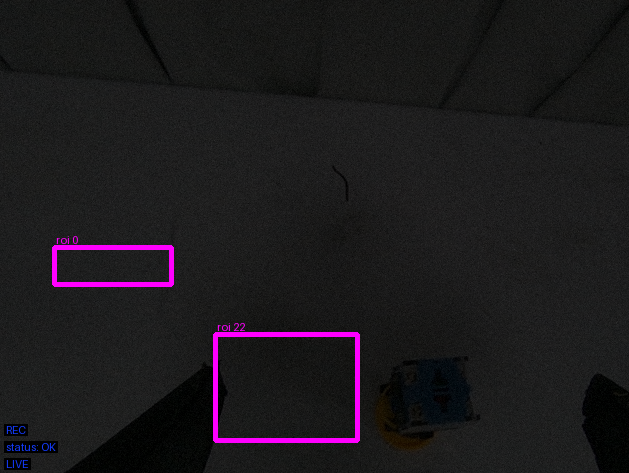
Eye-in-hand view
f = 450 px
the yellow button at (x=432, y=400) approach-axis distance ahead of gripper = 6.7 cm
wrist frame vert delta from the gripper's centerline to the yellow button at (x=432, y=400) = down by 7.8 cm
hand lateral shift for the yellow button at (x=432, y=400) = right by 2.4 cm
